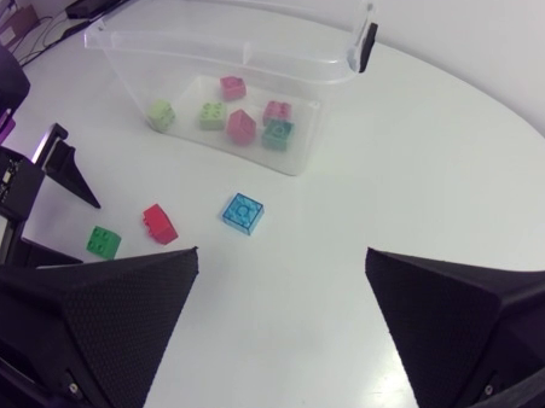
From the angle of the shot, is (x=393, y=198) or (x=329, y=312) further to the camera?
(x=393, y=198)

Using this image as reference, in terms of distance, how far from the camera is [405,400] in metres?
0.202

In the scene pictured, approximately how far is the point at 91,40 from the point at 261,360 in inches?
14.12

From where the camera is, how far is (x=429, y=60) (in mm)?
452

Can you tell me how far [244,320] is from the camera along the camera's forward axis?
250 mm

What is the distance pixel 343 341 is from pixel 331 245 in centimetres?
10.1

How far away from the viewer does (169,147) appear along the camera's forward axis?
13.61 inches

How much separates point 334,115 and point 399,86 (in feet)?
0.501

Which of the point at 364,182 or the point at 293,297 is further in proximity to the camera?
the point at 364,182

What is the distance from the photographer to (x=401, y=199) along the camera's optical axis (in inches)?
12.01

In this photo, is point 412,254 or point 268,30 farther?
point 268,30

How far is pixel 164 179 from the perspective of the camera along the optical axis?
0.323 meters

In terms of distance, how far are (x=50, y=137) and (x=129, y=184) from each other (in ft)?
0.428

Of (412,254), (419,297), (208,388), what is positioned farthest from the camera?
(412,254)

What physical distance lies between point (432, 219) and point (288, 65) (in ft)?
0.821

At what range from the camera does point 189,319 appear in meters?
0.249

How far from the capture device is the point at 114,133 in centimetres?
36.3

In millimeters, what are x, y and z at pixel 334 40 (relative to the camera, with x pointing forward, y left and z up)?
(288, -74, 200)

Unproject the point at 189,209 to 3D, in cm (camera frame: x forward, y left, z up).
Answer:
(30.4, 9.5, -0.7)

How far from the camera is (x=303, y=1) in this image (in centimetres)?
26.0

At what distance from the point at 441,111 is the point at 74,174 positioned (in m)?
0.523

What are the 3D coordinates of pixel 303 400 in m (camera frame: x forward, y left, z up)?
(0.212, -0.027, -0.188)

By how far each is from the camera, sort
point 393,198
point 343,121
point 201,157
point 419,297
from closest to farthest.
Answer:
1. point 419,297
2. point 393,198
3. point 201,157
4. point 343,121
